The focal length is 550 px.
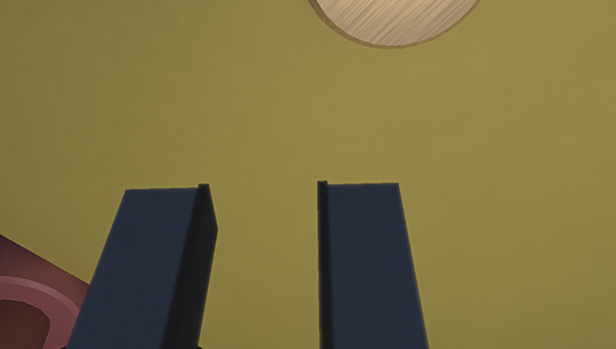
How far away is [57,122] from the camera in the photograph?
30.9 centimetres

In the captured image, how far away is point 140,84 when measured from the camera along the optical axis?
0.966ft

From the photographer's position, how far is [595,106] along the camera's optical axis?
31.1cm

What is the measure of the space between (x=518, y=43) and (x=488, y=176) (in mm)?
93

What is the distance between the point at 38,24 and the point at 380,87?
17.5 centimetres

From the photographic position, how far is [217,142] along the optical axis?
0.321 meters

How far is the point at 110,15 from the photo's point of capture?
0.882ft

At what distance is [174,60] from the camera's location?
0.938ft

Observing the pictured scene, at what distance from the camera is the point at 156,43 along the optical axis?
0.279 m

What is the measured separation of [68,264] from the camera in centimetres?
38.6

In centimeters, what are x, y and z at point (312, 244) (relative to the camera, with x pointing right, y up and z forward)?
(0.3, -4.8, 38.0)

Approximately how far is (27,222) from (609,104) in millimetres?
366

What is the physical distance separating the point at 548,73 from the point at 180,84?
201 millimetres

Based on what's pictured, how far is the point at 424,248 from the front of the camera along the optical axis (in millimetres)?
387

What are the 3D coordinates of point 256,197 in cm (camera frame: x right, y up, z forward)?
(-3.3, -1.5, 35.0)

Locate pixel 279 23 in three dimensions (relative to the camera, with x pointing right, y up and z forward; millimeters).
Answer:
(-14, 76, 274)
